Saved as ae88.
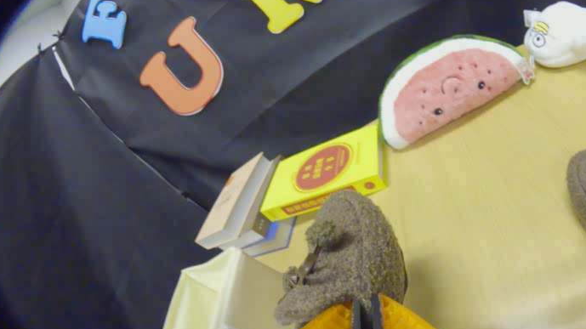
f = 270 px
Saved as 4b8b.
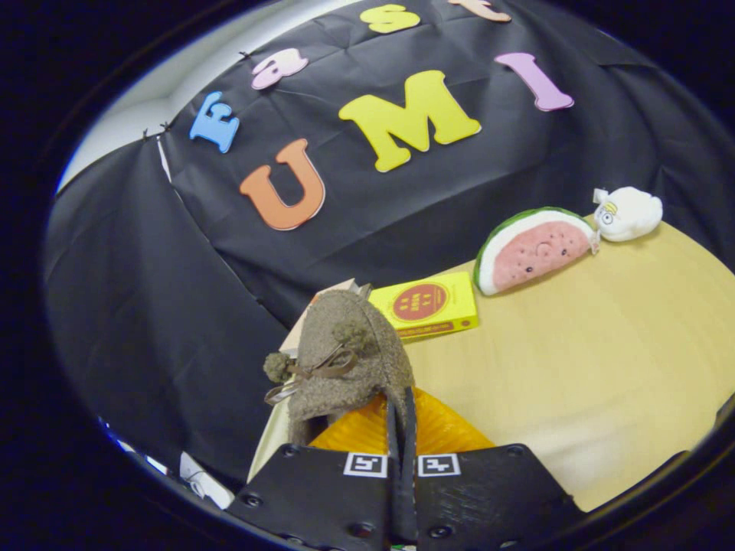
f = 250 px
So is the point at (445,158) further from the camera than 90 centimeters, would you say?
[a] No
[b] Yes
[a]
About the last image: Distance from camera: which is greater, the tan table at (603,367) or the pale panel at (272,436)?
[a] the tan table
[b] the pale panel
[b]
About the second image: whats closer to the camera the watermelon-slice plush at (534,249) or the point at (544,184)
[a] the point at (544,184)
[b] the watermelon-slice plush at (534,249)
[b]
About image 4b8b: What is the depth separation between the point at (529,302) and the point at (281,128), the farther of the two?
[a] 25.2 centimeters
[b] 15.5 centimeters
[a]
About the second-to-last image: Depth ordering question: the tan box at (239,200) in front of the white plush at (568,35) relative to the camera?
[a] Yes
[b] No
[b]
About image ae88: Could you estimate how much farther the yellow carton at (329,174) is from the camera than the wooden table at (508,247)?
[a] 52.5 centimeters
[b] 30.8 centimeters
[b]
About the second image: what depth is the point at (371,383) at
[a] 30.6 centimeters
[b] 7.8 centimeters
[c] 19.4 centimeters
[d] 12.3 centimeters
[d]
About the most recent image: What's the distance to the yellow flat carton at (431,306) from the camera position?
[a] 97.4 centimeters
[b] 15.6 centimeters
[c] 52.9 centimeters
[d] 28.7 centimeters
[c]
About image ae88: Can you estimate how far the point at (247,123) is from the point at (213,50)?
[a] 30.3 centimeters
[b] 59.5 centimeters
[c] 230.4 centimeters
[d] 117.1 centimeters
[a]
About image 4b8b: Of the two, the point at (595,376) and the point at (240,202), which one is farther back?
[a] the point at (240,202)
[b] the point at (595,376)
[a]
